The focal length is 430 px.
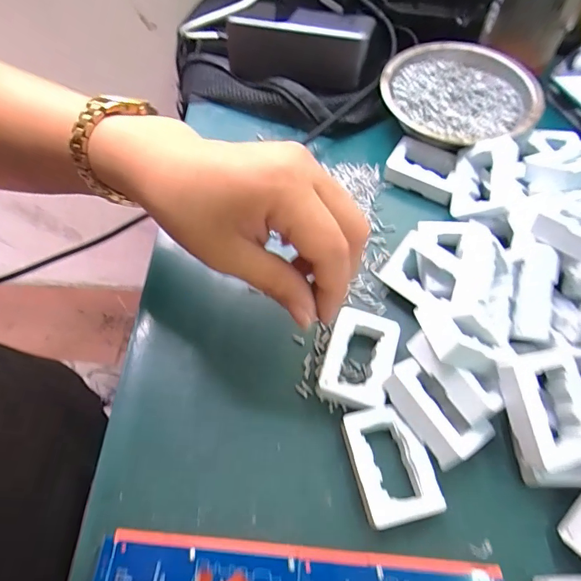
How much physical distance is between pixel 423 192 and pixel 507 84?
0.422 ft

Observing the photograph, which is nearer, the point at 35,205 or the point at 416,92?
the point at 416,92

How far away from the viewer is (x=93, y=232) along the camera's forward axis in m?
0.915

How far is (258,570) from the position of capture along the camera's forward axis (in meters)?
0.200

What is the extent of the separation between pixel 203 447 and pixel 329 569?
0.093m

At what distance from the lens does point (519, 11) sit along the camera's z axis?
37.0 cm

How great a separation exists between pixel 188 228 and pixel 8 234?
3.134ft

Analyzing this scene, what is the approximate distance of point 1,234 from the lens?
0.956 m

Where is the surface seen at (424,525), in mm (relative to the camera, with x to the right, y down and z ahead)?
(71, 125, 227)

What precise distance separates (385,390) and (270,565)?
0.348 ft

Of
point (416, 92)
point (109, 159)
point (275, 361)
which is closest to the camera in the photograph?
point (109, 159)

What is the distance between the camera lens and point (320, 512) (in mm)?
231

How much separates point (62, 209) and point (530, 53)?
2.748 ft

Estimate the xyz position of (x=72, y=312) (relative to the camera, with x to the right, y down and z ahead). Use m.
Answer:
(-0.616, 0.062, 1.211)

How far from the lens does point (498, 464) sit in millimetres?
242

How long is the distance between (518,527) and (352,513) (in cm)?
8.7

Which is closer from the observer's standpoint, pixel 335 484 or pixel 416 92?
pixel 335 484

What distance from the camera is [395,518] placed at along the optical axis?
8.57 inches

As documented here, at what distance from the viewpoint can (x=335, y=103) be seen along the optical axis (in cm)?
38.5

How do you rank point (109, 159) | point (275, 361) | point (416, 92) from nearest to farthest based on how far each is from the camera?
1. point (109, 159)
2. point (275, 361)
3. point (416, 92)

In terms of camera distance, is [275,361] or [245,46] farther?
[245,46]

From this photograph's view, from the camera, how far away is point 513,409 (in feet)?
0.753

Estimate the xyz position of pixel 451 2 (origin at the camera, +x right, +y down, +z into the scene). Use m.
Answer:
(0.160, -0.287, 0.426)
